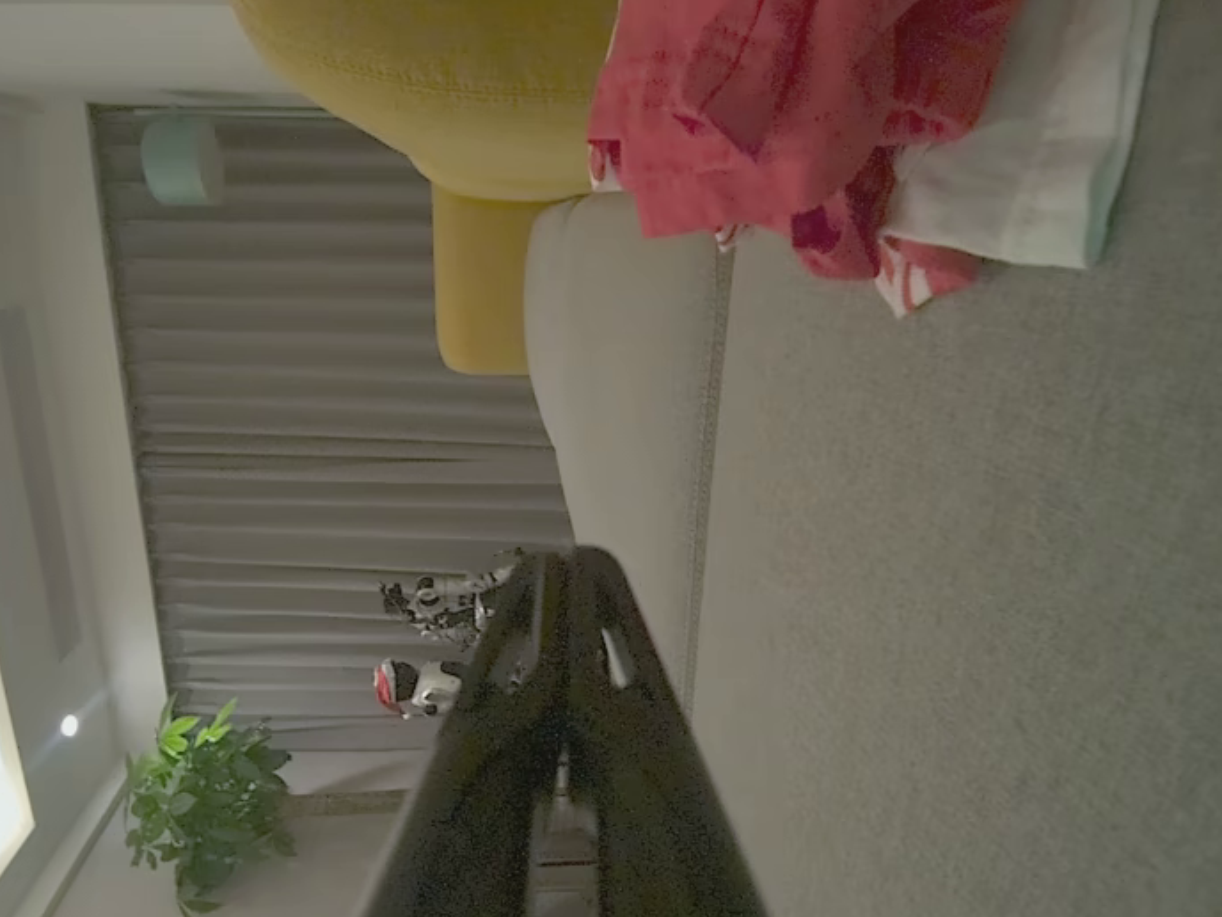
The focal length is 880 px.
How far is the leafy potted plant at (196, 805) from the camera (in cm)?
336.3
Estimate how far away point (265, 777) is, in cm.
356.8
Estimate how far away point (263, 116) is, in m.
3.53
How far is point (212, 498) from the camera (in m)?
4.01
